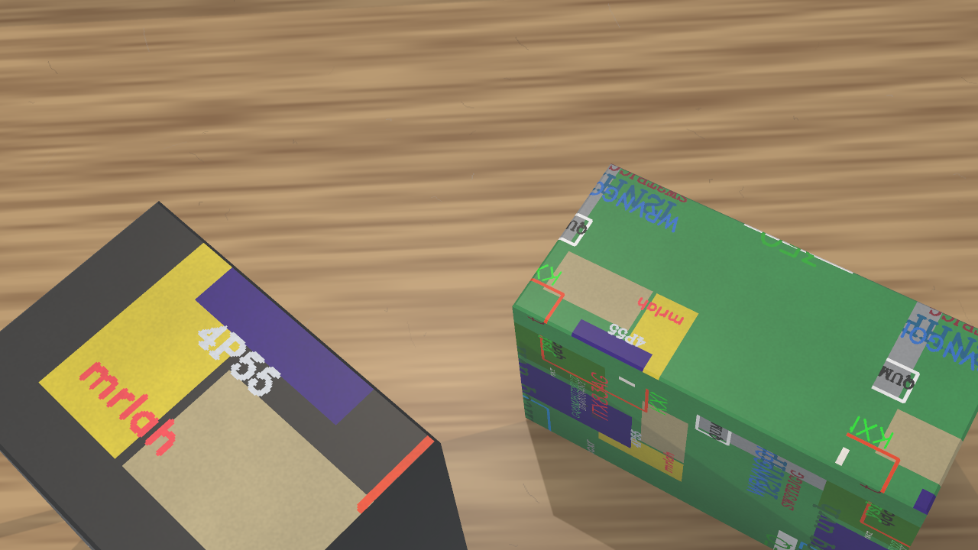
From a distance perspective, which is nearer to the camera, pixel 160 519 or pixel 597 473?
pixel 160 519

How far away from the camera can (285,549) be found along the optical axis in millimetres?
264

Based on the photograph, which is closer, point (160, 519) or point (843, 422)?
point (160, 519)

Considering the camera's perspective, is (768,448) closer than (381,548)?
No

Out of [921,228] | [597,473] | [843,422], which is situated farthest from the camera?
[921,228]

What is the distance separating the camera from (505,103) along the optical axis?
20.53 inches

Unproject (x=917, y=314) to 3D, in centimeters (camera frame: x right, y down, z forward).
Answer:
(11.8, 1.1, 37.8)

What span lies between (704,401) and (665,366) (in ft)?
0.048

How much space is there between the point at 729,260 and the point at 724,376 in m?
0.037

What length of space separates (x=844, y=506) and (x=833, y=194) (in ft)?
0.498

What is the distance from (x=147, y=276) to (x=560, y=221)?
0.218 meters

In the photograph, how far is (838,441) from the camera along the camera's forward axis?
0.360m

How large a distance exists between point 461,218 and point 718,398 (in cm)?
15.5

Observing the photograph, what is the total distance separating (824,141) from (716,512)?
0.153 meters

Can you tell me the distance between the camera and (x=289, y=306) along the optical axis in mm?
482

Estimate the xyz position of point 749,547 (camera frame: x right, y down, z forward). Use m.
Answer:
(0.081, 0.084, 0.424)

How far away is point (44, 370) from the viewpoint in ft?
0.947

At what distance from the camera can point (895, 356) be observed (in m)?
0.371

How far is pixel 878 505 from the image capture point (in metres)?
0.360

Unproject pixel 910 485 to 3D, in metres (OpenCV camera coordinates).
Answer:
(0.108, 0.054, 0.352)

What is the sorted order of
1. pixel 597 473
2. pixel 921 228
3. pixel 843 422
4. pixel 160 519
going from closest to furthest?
pixel 160 519, pixel 843 422, pixel 597 473, pixel 921 228

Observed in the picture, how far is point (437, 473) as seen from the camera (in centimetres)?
28.3

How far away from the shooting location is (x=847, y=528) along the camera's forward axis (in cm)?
38.1
